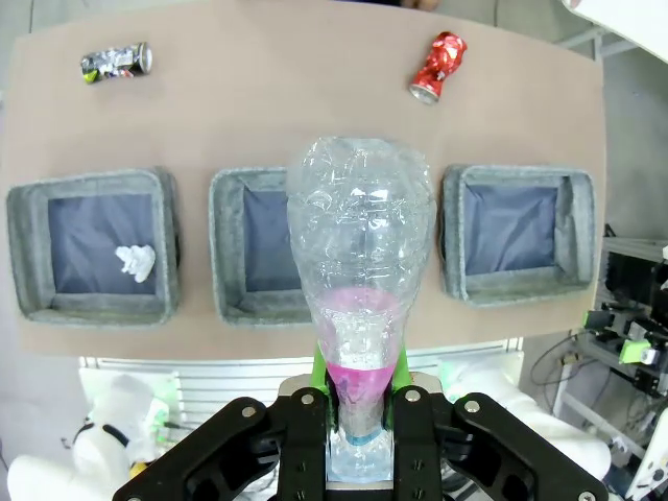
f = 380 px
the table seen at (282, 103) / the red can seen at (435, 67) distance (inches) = 10
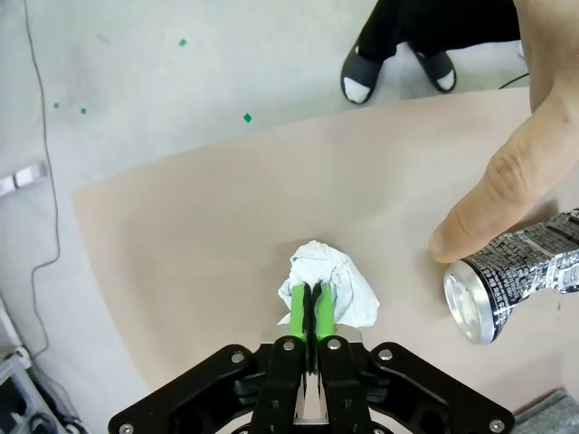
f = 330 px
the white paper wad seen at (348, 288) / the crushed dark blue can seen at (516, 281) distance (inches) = 3
